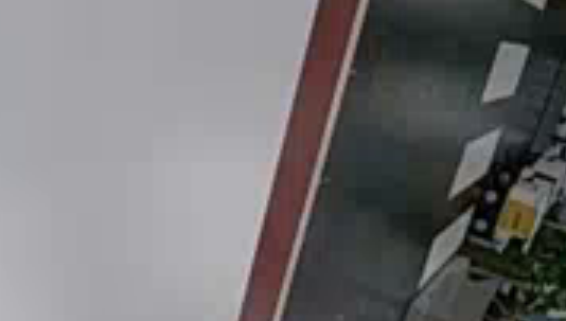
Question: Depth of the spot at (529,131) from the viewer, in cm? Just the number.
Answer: 990.4

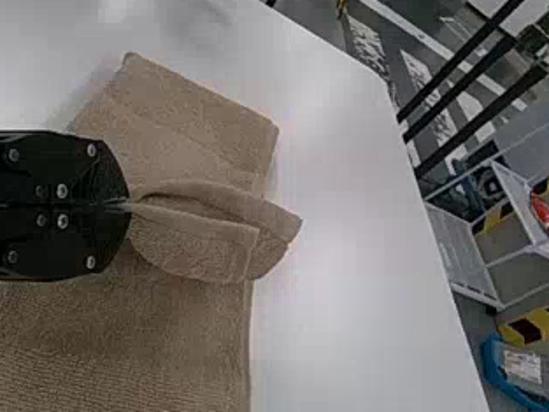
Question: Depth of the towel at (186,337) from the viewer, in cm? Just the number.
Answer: 24.9

